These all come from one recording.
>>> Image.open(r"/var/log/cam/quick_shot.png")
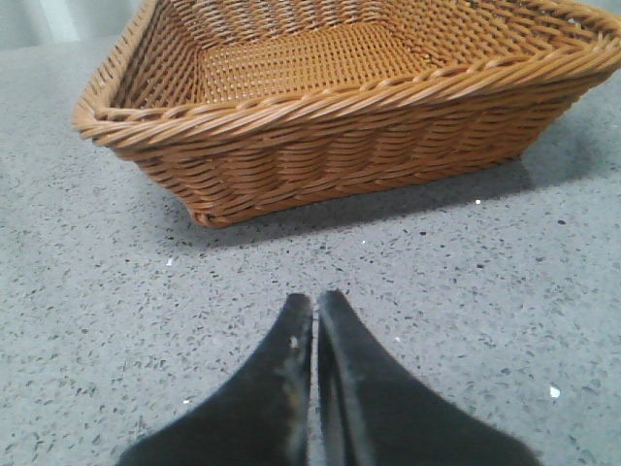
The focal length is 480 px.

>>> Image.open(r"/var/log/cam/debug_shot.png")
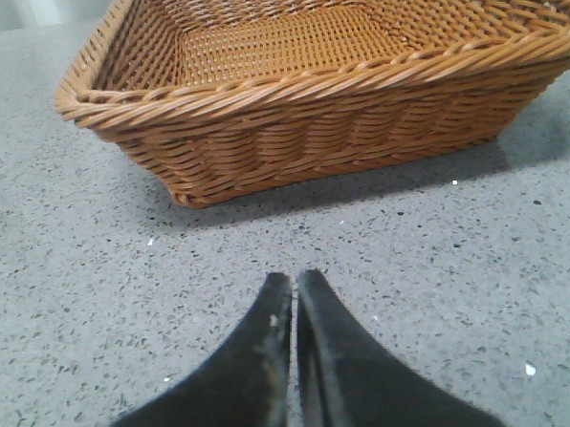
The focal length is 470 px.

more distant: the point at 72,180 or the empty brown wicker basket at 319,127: The point at 72,180
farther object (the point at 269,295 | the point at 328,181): The point at 328,181
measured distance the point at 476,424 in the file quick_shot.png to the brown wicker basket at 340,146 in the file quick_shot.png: 153 mm
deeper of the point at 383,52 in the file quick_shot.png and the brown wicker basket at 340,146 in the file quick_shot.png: The point at 383,52 in the file quick_shot.png
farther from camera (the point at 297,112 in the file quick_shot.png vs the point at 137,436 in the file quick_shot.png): The point at 297,112 in the file quick_shot.png
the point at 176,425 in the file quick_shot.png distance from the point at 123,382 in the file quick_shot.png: 118 mm
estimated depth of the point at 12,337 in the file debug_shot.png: 181 mm
